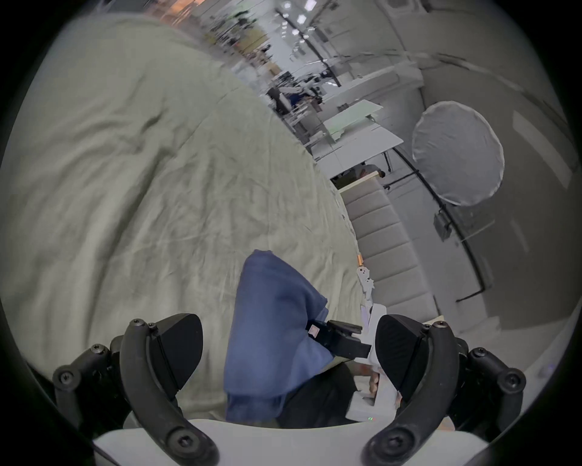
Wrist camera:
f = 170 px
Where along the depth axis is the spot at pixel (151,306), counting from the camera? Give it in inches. 4.3
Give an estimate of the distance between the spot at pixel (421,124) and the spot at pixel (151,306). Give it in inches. 69.2
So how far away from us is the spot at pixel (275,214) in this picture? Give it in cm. 36.6
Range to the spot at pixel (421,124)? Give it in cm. 95.9
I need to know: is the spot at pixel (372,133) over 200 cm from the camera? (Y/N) Y
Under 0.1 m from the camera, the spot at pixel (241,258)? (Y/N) N
